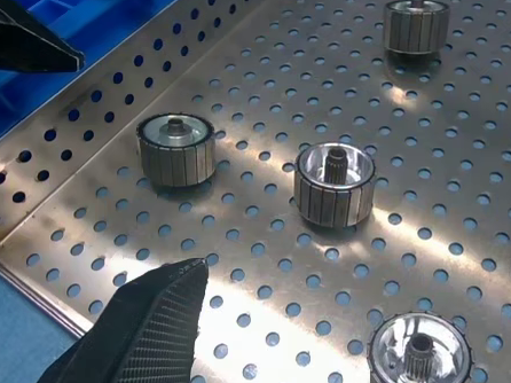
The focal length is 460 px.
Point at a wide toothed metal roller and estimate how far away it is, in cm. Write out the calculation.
Pixel: (418, 21)
Opposite edges: (384, 26), (447, 26)
Span in the image = 447 - 384 = 63 px
Actual span ~ 3.8 cm
Distance from the camera = focal length * actual span / span in the image = 460 * 3.8 / 63 = 27.7 cm
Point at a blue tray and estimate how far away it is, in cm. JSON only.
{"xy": [92, 4], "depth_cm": 23.2}
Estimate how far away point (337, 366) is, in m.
0.197
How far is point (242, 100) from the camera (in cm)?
28.5
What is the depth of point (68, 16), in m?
0.227
